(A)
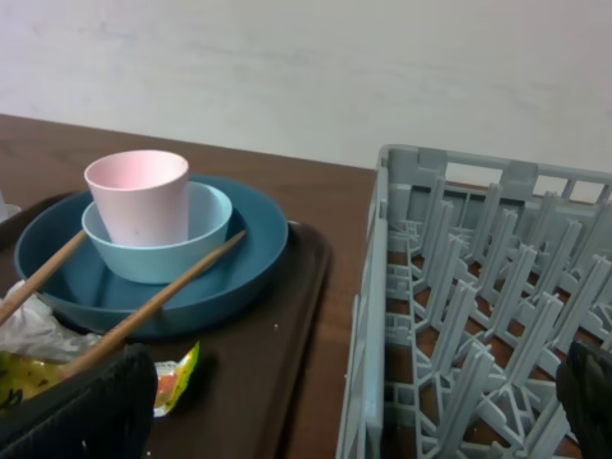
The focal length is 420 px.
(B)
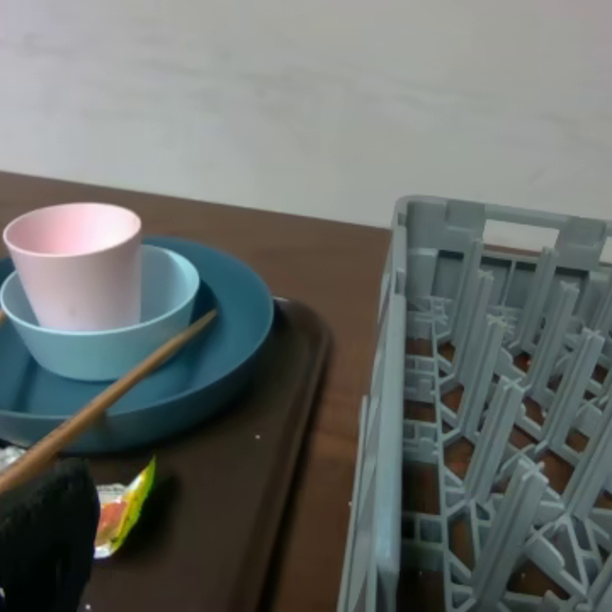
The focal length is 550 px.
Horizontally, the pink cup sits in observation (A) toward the left.
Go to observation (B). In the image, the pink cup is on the left.
